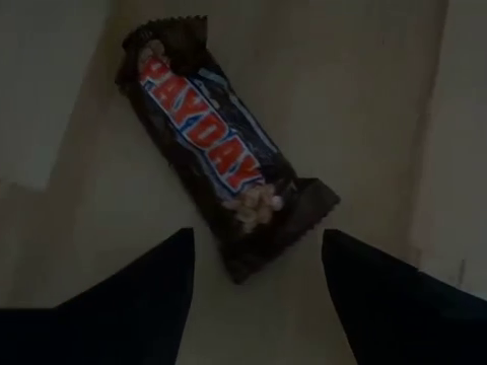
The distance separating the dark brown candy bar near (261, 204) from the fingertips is 1.2 centimeters.
